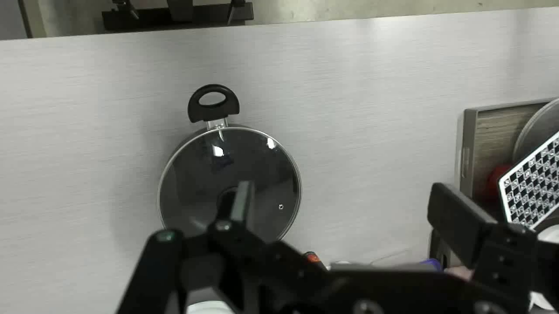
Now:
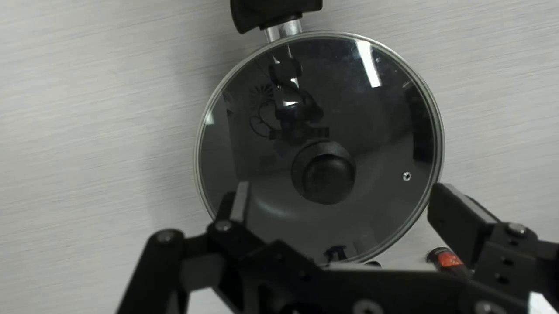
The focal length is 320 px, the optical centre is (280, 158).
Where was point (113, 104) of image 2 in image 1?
[92, 150]
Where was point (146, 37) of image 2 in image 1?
[123, 108]
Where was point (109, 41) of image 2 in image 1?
[95, 108]
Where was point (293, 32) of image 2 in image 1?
[222, 124]
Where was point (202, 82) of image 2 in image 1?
[159, 139]
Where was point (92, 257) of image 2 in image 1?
[58, 261]
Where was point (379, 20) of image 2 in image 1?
[274, 111]
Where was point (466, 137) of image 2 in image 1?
[325, 181]
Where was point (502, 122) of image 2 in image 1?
[345, 173]
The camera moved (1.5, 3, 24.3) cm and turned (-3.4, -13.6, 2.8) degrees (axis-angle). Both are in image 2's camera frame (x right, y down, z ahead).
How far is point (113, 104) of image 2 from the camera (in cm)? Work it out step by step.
In image 1: (92, 150)
Lens distortion: small
Without the rotation = (92, 150) rotated by (3.4, 13.6, -2.8) degrees = (182, 139)
Disparity in x = 182 - 113 = 69 px
Pixels from centre = 182 - 280 = -98 px
Depth = (focal length * move right - pixels from centre * move ahead) / disparity = (320 * 1.5 - (-98) * 24.3) / 69 = (480 - (-2381.4)) / 69 = 2861.4 / 69 = 41.5 cm
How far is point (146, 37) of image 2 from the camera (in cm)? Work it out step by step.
In image 1: (123, 108)
Lens distortion: small
Without the rotation = (123, 108) rotated by (3.4, 13.6, -2.8) degrees = (205, 99)
Disparity in y = 99 - 37 = 62 px
Pixels from centre = 99 - 158 = -59 px
Depth = (focal length * move down - pixels from centre * move ahead) / disparity = (320 * 3 - (-59) * 24.3) / 62 = (960 - (-1433.7)) / 62 = 2393.7 / 62 = 38.6 cm
